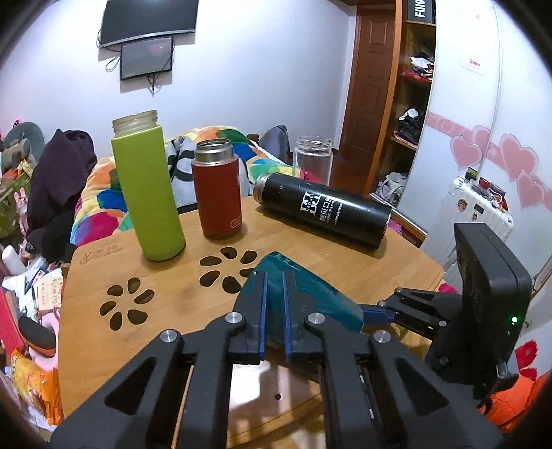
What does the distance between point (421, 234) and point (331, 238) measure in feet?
4.44

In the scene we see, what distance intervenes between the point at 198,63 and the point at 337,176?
1722 mm

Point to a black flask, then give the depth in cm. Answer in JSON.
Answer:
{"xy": [324, 211], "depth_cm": 28.1}

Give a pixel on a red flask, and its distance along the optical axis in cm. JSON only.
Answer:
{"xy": [217, 193], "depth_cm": 25.1}

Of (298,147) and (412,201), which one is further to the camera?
(412,201)

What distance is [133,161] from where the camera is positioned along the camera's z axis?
6.80 inches

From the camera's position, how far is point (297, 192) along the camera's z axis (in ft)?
0.98

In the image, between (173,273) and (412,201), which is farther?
(412,201)

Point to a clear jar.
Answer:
[312, 159]

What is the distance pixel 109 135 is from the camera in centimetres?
115.6

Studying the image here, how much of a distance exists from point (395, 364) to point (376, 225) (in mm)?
228

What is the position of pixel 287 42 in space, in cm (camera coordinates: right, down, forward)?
(10.0, -170.1, 145.6)

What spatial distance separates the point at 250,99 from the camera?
1.66 m

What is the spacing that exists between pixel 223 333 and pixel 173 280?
0.18 metres

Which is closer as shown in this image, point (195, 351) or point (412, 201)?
point (195, 351)

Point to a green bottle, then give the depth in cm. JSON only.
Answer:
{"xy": [148, 193], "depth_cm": 20.1}

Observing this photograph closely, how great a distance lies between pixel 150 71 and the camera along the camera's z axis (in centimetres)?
102.6

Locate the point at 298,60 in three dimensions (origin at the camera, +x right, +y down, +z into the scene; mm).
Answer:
(217, -1598, 1637)

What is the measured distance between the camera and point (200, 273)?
0.23m

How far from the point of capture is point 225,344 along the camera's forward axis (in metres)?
0.06

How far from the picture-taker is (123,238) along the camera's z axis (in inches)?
10.92
